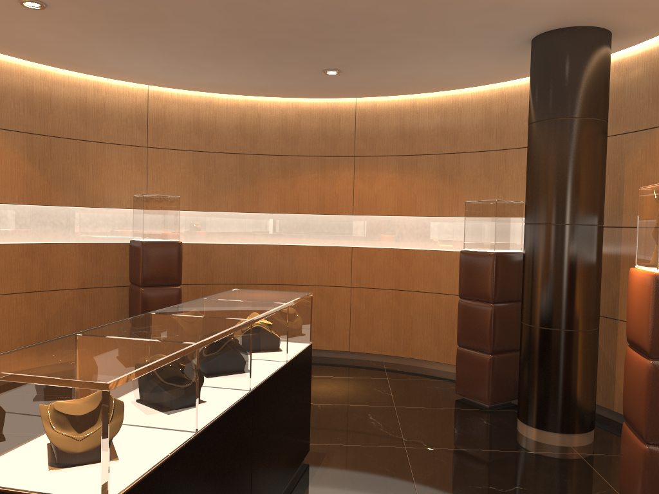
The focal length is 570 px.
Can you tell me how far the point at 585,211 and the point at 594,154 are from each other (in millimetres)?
450

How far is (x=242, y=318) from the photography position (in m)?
2.97

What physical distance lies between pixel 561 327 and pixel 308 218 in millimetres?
3668

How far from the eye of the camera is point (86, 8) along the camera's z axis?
4.31 metres

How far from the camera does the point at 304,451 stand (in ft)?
13.3

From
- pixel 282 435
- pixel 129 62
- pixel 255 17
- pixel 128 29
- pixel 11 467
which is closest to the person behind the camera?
pixel 11 467

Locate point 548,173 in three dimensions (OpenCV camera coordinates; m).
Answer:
(1.75, -0.58, 4.56)

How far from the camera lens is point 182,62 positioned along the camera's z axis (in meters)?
5.70

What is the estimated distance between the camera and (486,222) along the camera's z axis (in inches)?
217

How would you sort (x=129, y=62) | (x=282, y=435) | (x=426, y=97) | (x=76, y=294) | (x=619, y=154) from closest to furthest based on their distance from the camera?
(x=282, y=435), (x=619, y=154), (x=129, y=62), (x=76, y=294), (x=426, y=97)

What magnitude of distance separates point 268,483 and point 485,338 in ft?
9.57

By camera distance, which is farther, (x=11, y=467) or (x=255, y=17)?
(x=255, y=17)

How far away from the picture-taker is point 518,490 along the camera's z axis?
3767 millimetres

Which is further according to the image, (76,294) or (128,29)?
(76,294)

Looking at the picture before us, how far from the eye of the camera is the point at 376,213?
717cm

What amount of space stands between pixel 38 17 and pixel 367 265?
4385 mm

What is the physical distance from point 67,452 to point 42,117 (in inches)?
206

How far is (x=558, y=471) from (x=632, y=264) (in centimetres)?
198

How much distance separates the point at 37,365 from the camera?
6.28 feet

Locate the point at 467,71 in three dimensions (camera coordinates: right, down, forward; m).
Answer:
(1.40, -1.78, 5.79)

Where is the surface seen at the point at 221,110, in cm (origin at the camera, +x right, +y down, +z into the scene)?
(-136, -172, 718)

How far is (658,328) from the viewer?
10.4 feet
